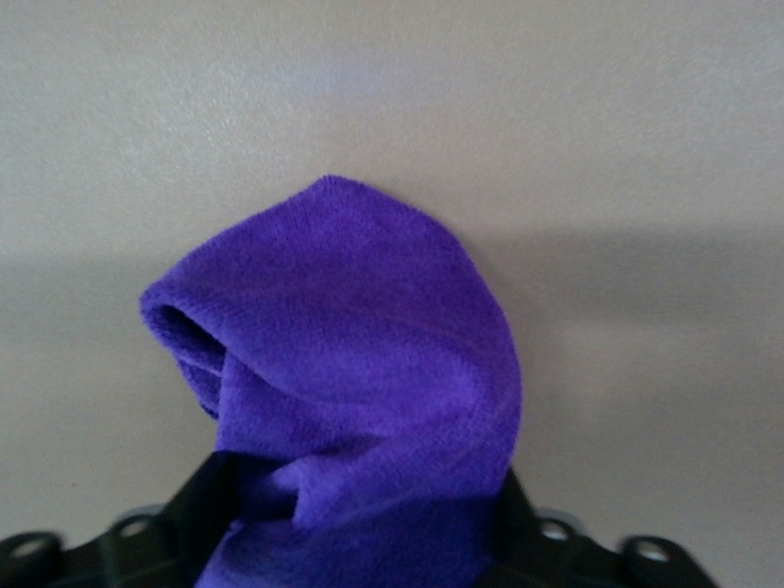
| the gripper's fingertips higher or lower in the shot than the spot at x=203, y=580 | higher |
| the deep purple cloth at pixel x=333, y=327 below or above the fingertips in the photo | above |
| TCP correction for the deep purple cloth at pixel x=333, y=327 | 0.4 cm to the left / 5.7 cm up |
